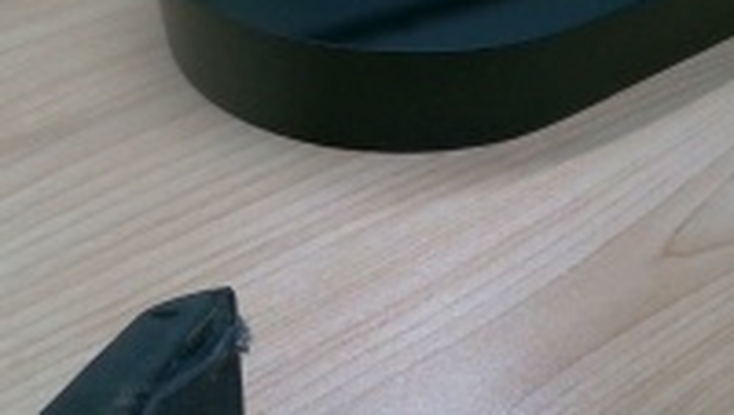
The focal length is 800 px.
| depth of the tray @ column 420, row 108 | 20.8 cm |
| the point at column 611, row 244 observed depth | 19.0 cm |
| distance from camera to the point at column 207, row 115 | 23.1 cm |
